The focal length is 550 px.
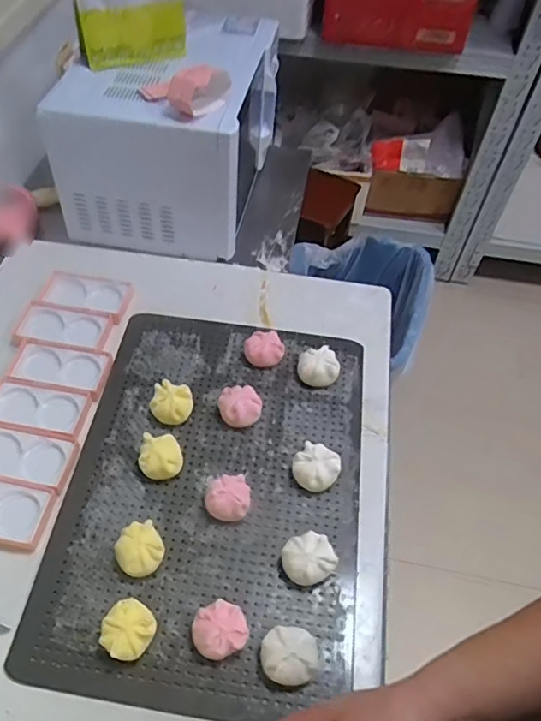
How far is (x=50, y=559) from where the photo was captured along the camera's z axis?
0.67 meters

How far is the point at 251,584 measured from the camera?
0.67 meters

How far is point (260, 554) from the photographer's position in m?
0.70

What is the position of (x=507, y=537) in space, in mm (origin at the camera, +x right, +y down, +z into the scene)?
(867, 666, 2052)

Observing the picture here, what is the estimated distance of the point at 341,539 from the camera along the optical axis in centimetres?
72.1

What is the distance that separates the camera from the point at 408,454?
2.17 meters

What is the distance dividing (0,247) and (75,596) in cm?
72.9

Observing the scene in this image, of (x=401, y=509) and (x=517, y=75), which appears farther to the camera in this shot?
(x=401, y=509)

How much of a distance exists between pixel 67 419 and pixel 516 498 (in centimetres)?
189.5

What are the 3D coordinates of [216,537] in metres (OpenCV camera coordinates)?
(-0.072, 0.238, 0.707)

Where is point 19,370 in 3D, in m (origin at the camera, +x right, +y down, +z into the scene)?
(-0.396, 0.019, 0.844)

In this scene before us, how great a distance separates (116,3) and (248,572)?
0.91 m

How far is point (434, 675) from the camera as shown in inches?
15.66

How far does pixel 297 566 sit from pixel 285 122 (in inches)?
70.72

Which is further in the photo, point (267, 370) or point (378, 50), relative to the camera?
point (378, 50)

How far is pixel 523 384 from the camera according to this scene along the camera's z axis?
231.6 cm

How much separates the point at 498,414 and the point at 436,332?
1.354 ft

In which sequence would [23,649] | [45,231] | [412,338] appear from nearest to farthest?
1. [23,649]
2. [45,231]
3. [412,338]

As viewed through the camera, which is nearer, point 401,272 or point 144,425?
point 144,425

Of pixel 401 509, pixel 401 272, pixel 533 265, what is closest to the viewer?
pixel 401 272

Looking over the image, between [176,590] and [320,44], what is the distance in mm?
1650

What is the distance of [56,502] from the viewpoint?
712 millimetres

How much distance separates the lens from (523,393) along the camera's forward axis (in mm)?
2317
